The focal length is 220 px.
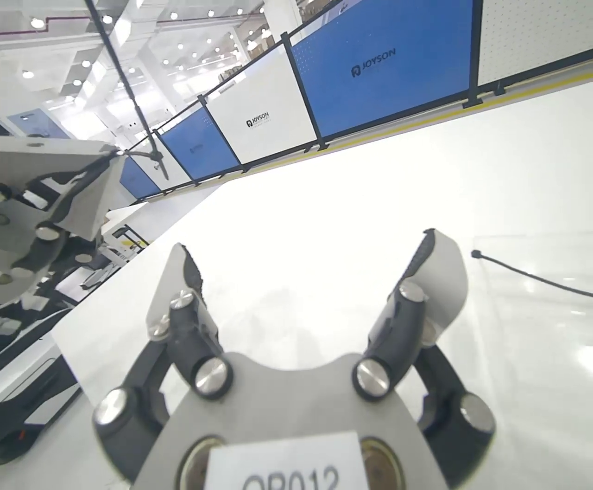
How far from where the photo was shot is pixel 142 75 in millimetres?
5367

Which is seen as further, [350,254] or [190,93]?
[190,93]

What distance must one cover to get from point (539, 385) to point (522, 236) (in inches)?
4.72

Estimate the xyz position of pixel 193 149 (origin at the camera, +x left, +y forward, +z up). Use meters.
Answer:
(1.715, 3.333, 1.371)

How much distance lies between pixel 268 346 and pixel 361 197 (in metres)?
0.246

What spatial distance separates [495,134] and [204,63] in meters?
7.846

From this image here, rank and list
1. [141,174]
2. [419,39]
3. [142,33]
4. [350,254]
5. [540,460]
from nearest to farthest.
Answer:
[540,460], [350,254], [419,39], [141,174], [142,33]

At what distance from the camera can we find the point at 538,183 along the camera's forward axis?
21.2 centimetres

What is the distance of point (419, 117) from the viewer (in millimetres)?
2013

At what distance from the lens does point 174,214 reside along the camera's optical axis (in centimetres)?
299.4

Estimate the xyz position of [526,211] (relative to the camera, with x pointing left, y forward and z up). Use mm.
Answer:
(-208, 193, 20)

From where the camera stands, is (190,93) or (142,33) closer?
(142,33)

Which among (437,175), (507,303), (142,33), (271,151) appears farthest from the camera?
(142,33)

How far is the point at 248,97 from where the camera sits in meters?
2.465

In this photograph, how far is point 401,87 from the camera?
1918 millimetres

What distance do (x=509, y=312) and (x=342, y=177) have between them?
0.314 meters

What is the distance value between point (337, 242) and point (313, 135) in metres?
2.560

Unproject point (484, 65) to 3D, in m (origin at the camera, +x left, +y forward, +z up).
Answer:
(-1.419, 1.616, 1.302)

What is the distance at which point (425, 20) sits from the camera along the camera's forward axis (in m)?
1.577

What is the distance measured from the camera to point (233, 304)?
26.3cm

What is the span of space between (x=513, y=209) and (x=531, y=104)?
25.6 centimetres

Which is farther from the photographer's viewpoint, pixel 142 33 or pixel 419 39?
pixel 142 33

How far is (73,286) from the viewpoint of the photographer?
2.194 meters
